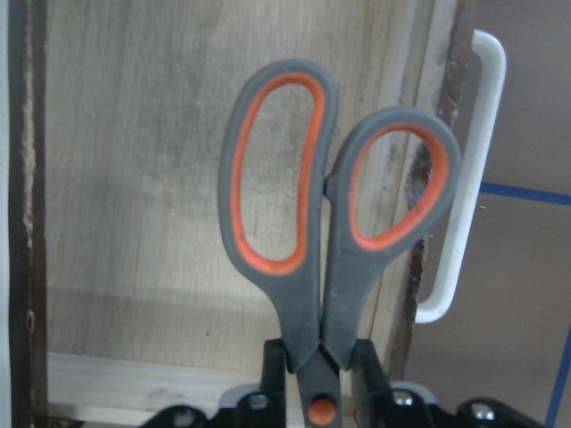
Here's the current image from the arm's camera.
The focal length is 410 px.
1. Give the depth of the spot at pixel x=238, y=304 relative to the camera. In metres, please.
approximately 0.273m
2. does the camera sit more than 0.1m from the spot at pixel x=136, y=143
yes
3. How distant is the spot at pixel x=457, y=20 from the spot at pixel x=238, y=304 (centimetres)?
approximately 20.3cm
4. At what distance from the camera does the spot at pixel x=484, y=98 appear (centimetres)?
approximately 23.0cm
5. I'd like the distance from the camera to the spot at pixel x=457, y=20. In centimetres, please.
approximately 19.0cm
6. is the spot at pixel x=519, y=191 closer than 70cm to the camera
yes
